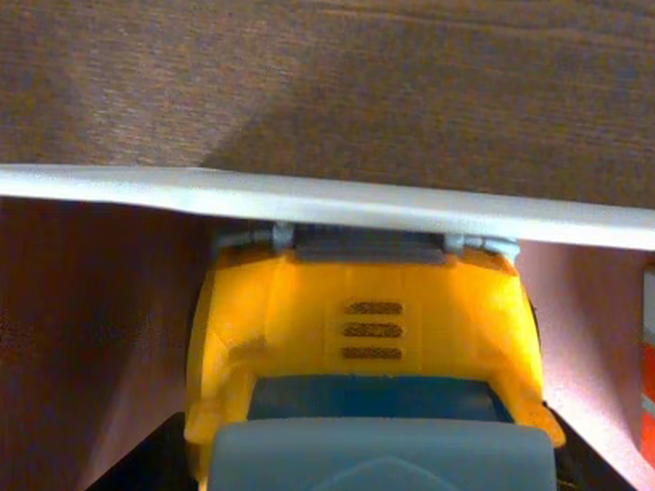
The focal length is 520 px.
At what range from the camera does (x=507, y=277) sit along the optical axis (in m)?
0.083

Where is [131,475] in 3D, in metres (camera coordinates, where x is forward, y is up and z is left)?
(0.069, -0.031, 0.026)

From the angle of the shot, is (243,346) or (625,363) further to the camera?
(625,363)

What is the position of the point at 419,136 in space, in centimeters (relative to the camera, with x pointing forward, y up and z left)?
(13.7, 2.9, -2.4)

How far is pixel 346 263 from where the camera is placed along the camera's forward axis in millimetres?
80

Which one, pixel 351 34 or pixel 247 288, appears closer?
pixel 247 288

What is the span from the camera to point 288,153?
140 mm

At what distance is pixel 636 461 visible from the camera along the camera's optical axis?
0.475 ft

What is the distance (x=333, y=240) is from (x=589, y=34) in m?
0.096

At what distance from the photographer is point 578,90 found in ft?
0.438

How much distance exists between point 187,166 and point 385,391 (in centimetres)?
9.2

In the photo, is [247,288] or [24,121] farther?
[24,121]

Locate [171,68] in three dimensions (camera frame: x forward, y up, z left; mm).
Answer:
(139, 47, 41)

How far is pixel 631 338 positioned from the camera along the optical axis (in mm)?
140

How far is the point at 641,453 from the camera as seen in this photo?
14.5 centimetres

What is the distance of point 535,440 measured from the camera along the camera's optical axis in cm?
6.3

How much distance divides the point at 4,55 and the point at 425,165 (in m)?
0.117

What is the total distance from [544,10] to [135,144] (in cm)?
11.3

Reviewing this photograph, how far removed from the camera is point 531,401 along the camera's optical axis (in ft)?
0.251

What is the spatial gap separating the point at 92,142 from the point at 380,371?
0.108 m

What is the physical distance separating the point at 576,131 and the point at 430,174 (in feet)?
0.130
